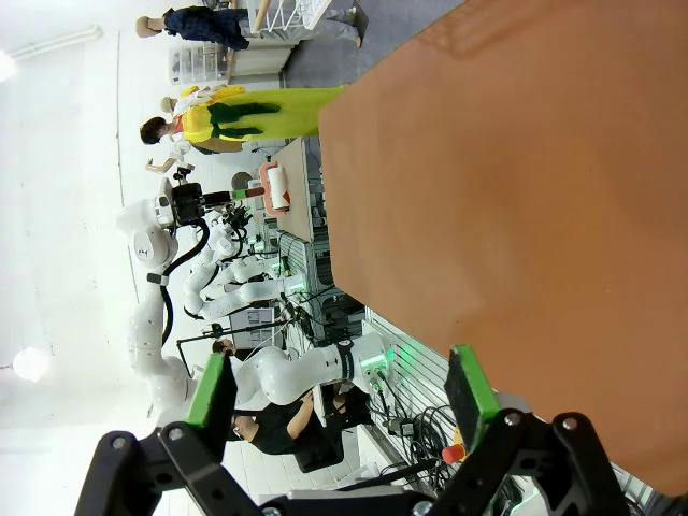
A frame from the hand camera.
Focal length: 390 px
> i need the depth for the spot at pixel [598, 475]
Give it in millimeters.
The depth is 82 mm.
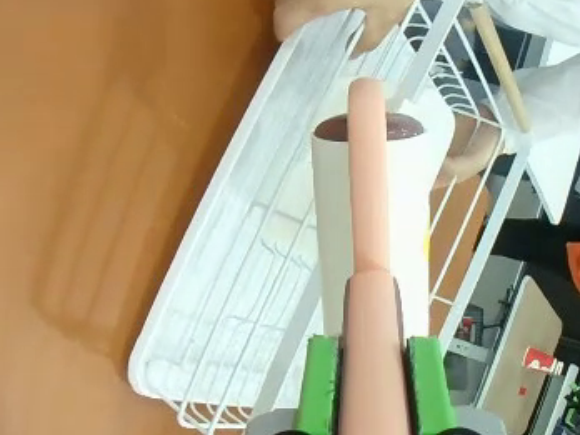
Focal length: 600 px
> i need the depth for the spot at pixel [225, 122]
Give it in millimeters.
The depth is 509 mm.
